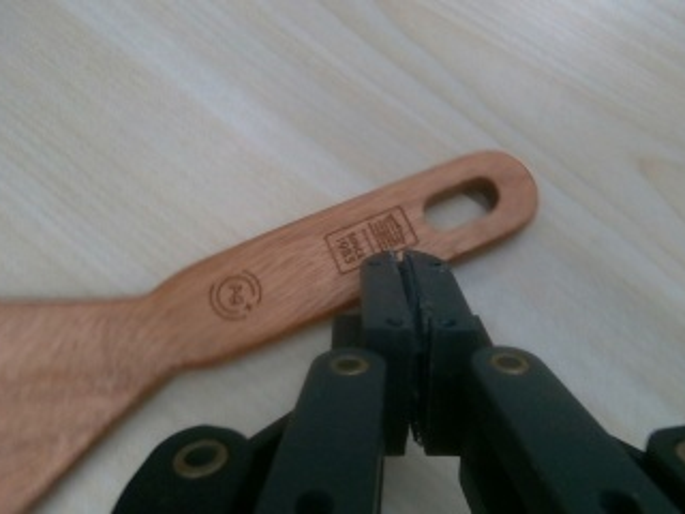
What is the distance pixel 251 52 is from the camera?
14.0cm

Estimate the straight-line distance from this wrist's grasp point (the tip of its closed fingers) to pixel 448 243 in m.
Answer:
0.018

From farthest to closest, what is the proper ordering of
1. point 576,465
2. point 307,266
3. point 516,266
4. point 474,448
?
point 516,266, point 307,266, point 474,448, point 576,465

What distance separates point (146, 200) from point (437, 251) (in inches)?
3.09

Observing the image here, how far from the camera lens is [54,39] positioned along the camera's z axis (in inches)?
5.59

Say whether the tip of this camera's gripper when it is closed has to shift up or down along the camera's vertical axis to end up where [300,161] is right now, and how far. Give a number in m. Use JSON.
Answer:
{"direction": "up", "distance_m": 0.033}

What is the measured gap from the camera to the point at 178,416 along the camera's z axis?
0.111 m

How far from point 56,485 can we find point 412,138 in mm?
123

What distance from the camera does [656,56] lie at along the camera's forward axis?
0.451 feet

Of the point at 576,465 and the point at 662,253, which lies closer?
the point at 576,465

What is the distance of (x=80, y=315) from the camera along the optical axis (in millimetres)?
115

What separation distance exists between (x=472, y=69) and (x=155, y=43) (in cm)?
9.5

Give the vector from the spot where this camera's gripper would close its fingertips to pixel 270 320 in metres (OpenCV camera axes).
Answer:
(-0.029, 0.009, 0.000)

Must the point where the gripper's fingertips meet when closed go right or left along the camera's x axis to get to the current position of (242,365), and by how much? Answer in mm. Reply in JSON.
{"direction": "left", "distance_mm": 37}

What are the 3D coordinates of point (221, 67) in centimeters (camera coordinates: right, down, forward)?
(-3.6, -5.6, 13.8)

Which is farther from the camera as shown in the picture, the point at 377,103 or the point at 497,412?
the point at 377,103

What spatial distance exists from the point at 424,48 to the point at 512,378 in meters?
0.109

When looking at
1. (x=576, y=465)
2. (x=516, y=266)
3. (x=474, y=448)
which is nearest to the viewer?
(x=576, y=465)

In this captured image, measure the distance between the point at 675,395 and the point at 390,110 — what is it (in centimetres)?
10.4

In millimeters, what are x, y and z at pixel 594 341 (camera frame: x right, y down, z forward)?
(63, 21, 115)

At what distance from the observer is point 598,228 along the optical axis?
4.82 inches

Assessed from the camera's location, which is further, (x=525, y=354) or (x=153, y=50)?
(x=153, y=50)

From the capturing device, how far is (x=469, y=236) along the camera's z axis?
4.66 inches

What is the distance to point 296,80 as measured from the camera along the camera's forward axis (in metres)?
0.137

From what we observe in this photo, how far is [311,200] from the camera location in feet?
0.414

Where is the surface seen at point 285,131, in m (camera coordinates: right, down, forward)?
(-0.016, -0.035, 0.132)

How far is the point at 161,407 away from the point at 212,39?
4.16 inches
